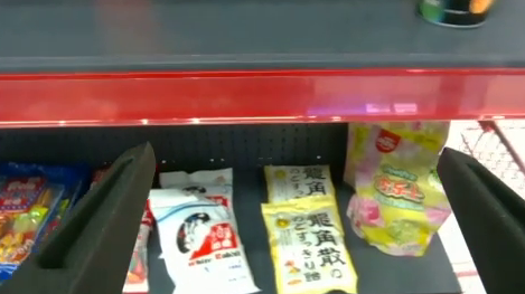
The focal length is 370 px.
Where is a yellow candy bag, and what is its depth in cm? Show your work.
Pixel: (315, 272)
Opposite edges: (272, 256), (344, 243)
Span in pixels = sqrt((344 - 272)^2 + (256 - 243)^2) = 73 px
Physical span: about 11.6 cm
Distance = focal length * physical span / span in pixels = 370 * 11.6 / 73 = 58.8 cm
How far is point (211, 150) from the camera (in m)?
0.684
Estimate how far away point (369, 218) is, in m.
0.584
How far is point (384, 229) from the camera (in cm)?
57.5
